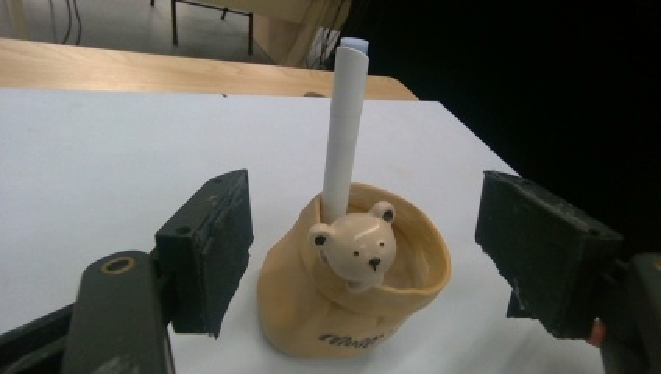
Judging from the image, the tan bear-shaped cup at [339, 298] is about 10.5 centimeters long.
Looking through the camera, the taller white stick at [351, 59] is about 12.8 centimeters away.
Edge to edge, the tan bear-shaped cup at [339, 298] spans 7.0 centimeters.
